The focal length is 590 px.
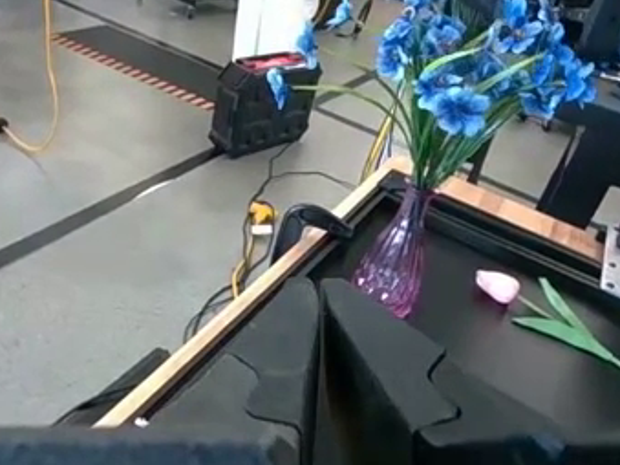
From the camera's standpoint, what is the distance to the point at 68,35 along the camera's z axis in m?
3.410

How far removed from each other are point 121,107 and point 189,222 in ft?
3.218

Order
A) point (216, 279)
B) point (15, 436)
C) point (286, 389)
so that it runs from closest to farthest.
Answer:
point (15, 436)
point (286, 389)
point (216, 279)

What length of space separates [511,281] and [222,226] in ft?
5.200

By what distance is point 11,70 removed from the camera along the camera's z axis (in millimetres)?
2851

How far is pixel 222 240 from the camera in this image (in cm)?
209.7

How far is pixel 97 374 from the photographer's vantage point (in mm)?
1503

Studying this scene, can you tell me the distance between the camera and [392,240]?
0.581 meters

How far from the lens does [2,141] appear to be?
7.576 feet

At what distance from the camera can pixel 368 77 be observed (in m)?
3.870

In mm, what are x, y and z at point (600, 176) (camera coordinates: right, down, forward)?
(495, -97, 1044)

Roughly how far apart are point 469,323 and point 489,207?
0.262 metres

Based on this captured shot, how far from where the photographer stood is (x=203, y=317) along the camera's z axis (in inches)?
69.52

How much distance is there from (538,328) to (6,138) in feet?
7.524

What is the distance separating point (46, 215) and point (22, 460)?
2.150m

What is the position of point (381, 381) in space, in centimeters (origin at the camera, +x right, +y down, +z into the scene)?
(0.8, 1.7, 7.0)

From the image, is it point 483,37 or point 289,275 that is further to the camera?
point 289,275

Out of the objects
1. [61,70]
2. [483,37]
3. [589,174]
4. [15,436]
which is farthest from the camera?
[61,70]

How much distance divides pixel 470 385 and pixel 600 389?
0.613 metres

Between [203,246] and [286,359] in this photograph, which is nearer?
[286,359]

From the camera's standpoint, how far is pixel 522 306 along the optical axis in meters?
0.685

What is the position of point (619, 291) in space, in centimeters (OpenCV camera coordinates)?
(36.3, 6.9, 72.9)

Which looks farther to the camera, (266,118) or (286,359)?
(266,118)
